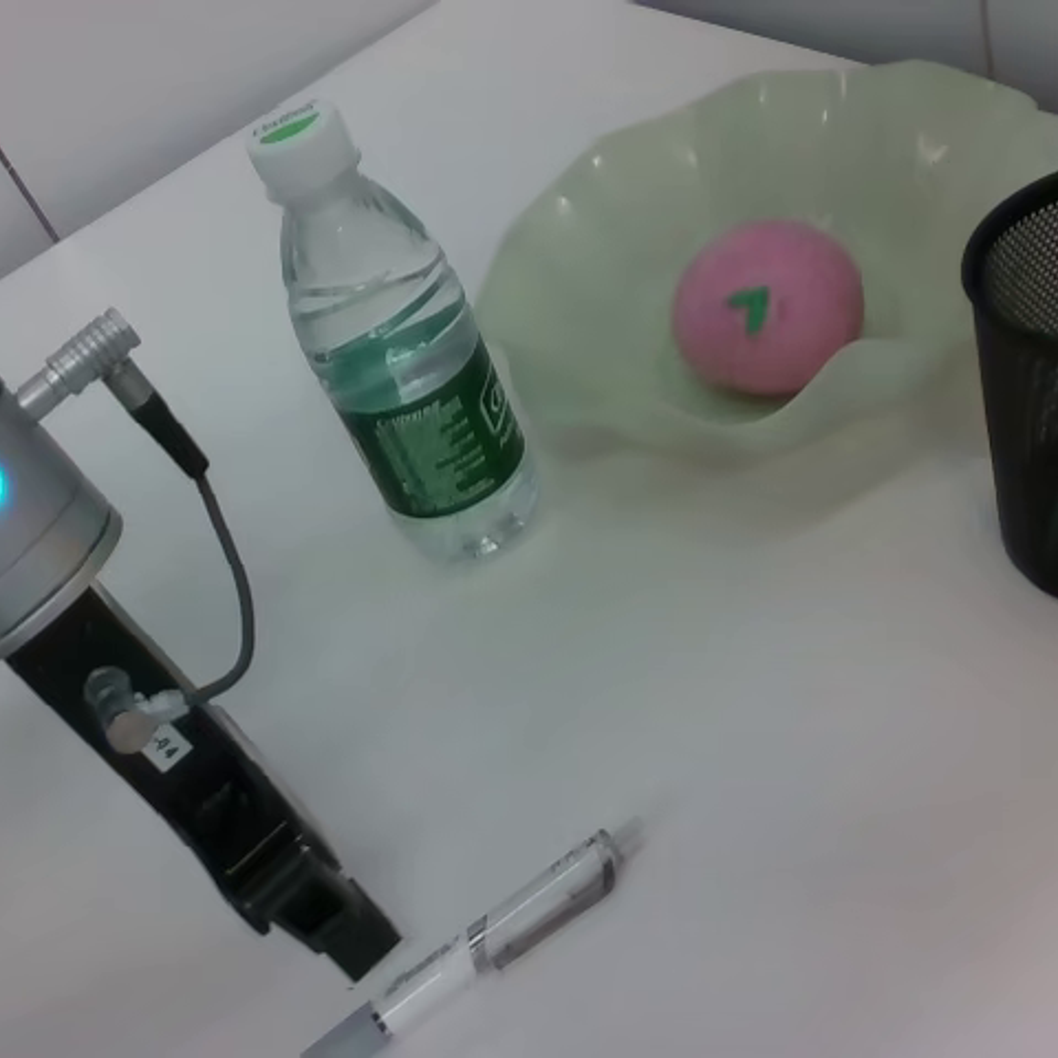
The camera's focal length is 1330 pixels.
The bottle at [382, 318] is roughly 0.058 m across.
